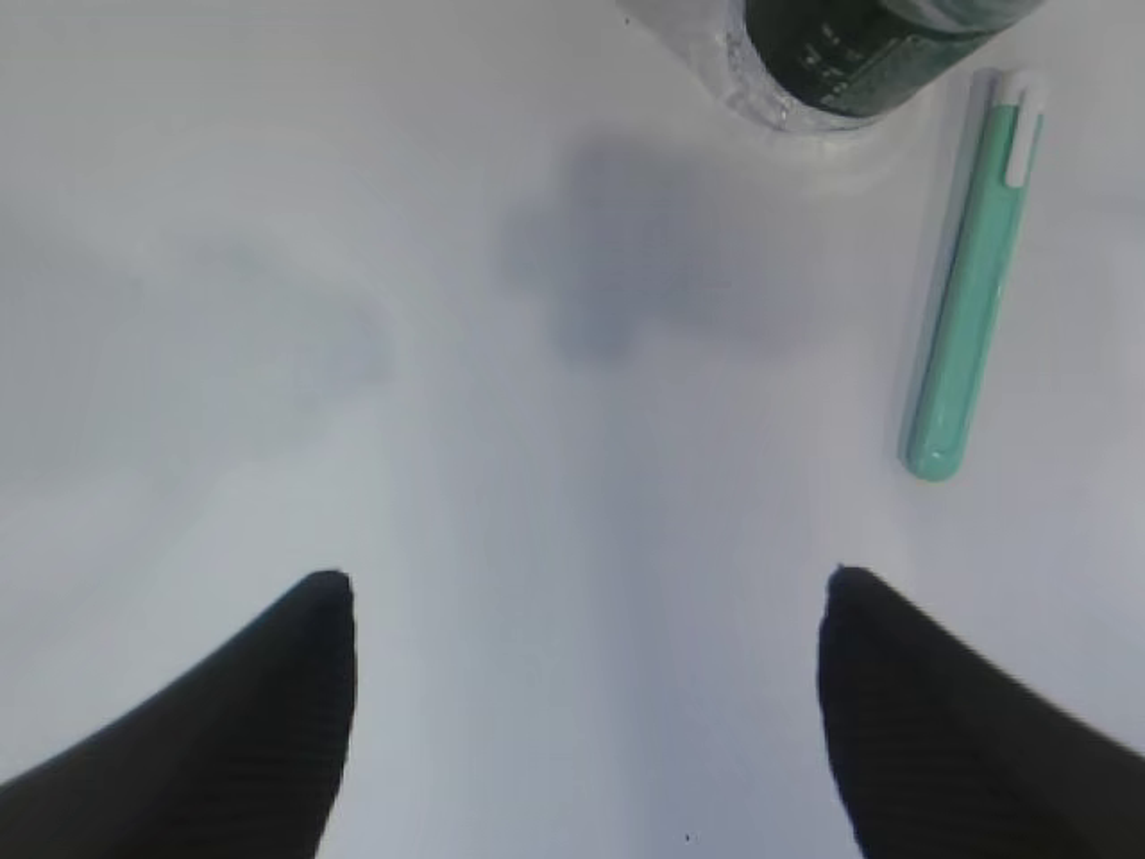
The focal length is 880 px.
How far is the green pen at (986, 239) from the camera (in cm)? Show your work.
Physical span: about 12.8 cm
Endpoints: (928, 480), (1027, 70)
Span in pixels = sqrt((1027 - 928)^2 + (480 - 70)^2) = 422 px
Depth = focal length * physical span / span in pixels = 880 * 12.8 / 422 = 26.7 cm
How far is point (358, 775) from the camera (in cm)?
25.8
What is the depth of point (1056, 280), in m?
0.28
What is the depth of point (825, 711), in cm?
11.8
